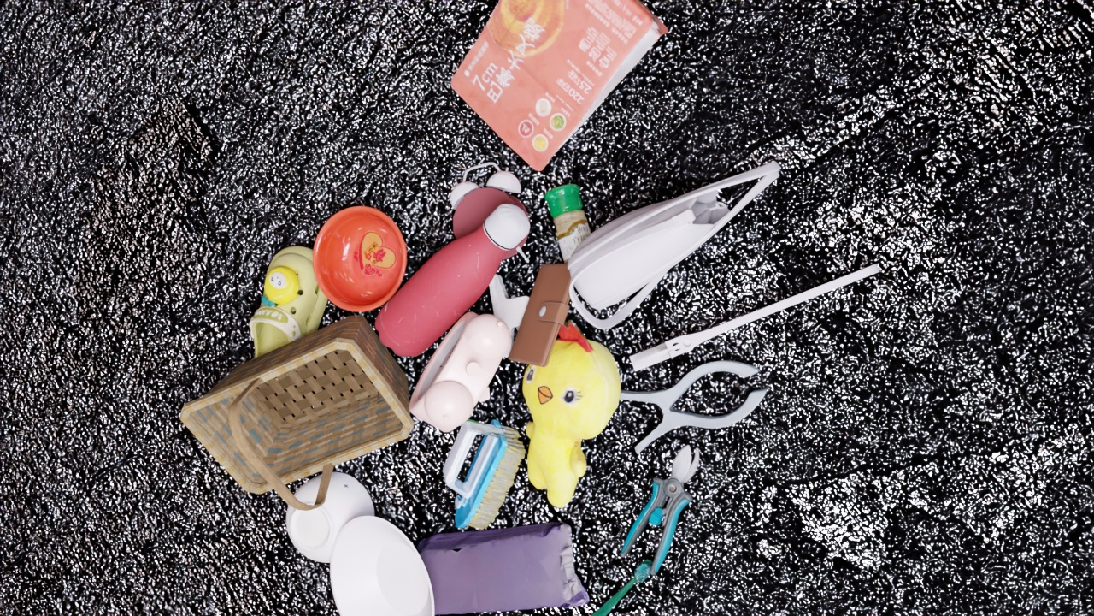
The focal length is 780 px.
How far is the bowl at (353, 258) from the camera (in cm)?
98.3
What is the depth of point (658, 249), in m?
0.738
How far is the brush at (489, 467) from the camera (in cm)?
92.1
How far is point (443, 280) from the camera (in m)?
0.862
